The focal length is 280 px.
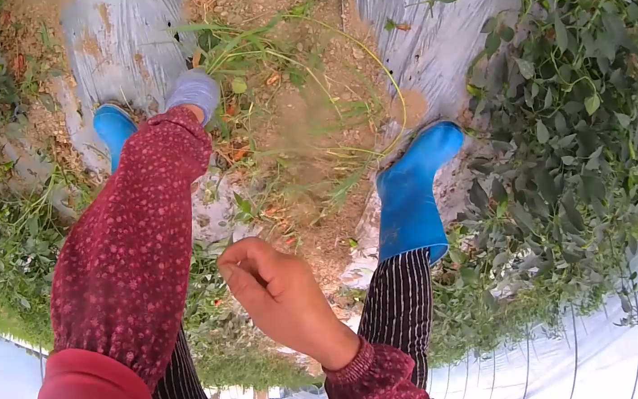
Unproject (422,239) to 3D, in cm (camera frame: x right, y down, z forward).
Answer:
(17.3, 6.4, 43.6)

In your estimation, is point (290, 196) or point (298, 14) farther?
point (290, 196)

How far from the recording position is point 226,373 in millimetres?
1955

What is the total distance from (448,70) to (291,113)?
1.001 feet

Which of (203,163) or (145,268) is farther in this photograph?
(203,163)

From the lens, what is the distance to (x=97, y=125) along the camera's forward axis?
36.1 centimetres

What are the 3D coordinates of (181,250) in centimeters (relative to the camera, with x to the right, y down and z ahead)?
(-12.1, 4.4, 21.9)

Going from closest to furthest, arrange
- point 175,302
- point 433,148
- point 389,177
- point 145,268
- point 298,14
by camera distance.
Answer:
point 145,268 → point 175,302 → point 298,14 → point 433,148 → point 389,177

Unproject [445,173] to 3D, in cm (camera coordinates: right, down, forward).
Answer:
(29.4, -6.4, 59.3)

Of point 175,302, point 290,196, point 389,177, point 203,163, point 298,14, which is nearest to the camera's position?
point 175,302

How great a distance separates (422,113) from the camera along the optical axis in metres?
0.481

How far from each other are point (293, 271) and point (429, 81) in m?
0.403

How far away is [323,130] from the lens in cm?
54.1

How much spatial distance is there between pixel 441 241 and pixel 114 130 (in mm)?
612

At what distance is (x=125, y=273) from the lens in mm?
142

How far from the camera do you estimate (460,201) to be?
68.3 cm

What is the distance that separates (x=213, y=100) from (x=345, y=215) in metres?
0.522

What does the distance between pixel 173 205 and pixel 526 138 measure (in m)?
0.514

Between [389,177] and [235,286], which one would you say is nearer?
[235,286]

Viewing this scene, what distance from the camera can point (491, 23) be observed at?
0.313 metres

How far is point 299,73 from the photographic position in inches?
18.22

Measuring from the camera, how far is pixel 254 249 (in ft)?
0.724

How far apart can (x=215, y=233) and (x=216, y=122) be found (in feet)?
1.068
